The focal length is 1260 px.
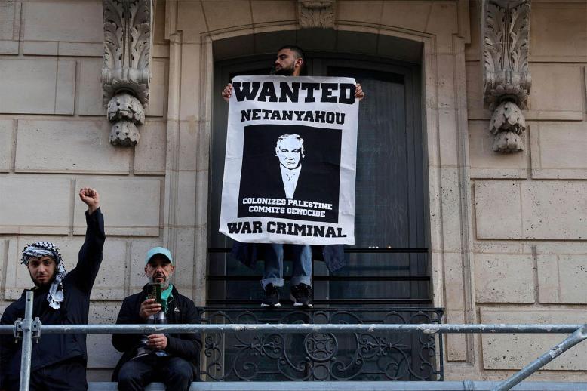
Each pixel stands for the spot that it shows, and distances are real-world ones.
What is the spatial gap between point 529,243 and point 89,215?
13.6 ft

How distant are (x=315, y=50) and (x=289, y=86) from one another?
3.71 ft

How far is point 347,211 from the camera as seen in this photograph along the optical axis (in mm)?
11617

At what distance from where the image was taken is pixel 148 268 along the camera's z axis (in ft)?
35.8

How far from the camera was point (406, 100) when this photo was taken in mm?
12766

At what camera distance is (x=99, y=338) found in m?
11.5

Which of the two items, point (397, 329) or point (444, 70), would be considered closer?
point (397, 329)

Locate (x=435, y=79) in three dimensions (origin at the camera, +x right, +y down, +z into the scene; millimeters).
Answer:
(1399, -1140, 12383)

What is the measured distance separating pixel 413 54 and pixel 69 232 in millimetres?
3893

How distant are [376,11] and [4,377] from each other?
5199 mm

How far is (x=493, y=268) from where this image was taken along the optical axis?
11.7m

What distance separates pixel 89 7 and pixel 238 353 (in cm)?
384

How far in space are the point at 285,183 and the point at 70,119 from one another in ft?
7.38

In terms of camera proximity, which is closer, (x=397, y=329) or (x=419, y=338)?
(x=397, y=329)

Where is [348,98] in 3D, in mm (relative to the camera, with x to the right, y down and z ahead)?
(525, -918, 11922)

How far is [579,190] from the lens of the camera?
1199 centimetres

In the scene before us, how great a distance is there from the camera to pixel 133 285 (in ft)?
38.4

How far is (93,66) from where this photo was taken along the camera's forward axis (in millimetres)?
12359

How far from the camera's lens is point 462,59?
40.8ft

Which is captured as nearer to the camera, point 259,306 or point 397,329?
point 397,329

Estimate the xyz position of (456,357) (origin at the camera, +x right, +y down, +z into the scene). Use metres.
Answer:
(1.47, 1.47, 11.40)
